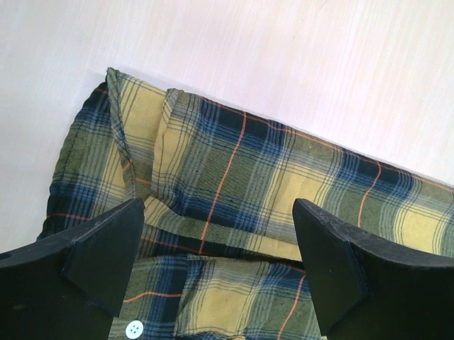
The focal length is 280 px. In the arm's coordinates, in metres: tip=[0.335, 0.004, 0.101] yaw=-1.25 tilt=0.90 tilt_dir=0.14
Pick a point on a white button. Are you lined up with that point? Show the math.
White button: pixel (135, 329)
Spot straight below the gripper: (201, 193)
Offset right in the image ≈ -0.052 m
Offset up in the image ≈ -0.099 m
Image right, in the arm's axes = (cos(yaw), sin(yaw)) = (cos(-1.25), sin(-1.25)) = (0.315, -0.949)
Image up, in the arm's axes = (-sin(yaw), cos(yaw)) = (0.949, 0.315)
Move = offset right · image right + offset up · image up = -0.052 · (0.315, -0.949) + (-0.099) · (0.949, 0.315) = (-0.110, 0.018) m
New position = tip + move = (0.335, 0.004) + (-0.110, 0.018) = (0.225, 0.022) m
Distance to move = √((-0.110)² + 0.018²) = 0.111 m
Lined up (within 0.02 m)? 0.111 ≥ 0.02, so no
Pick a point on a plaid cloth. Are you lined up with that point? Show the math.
Plaid cloth: pixel (218, 173)
Spot straight below the gripper: (201, 193)
Offset right in the image ≈ 0.014 m
Offset up in the image ≈ 0.016 m
Image right, in the arm's axes = (cos(yaw), sin(yaw)) = (cos(-1.25), sin(-1.25)) = (0.315, -0.949)
Image up, in the arm's axes = (-sin(yaw), cos(yaw)) = (0.949, 0.315)
Move = offset right · image right + offset up · image up = 0.014 · (0.315, -0.949) + 0.016 · (0.949, 0.315) = (0.020, -0.008) m
New position = tip + move = (0.335, 0.004) + (0.020, -0.008) = (0.355, -0.004) m
Distance to move = √(0.020² + (-0.008)²) = 0.022 m
Lined up (within 0.02 m)? 0.022 ≥ 0.02, so no
